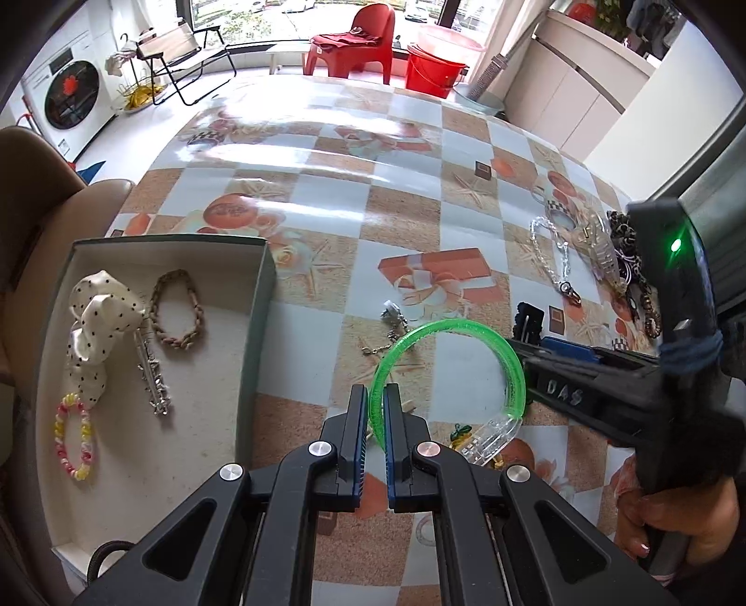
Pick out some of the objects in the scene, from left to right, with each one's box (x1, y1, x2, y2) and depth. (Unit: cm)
silver hair clip: [134, 328, 170, 415], 15.0 cm
brown braided bracelet: [149, 269, 203, 349], 15.9 cm
silver hair clip: [361, 300, 409, 355], 19.7 cm
clear plastic hair clip: [457, 413, 522, 466], 12.4 cm
silver chain bracelet: [530, 216, 581, 306], 23.2 cm
clear plastic hair clip: [575, 213, 627, 295], 24.8 cm

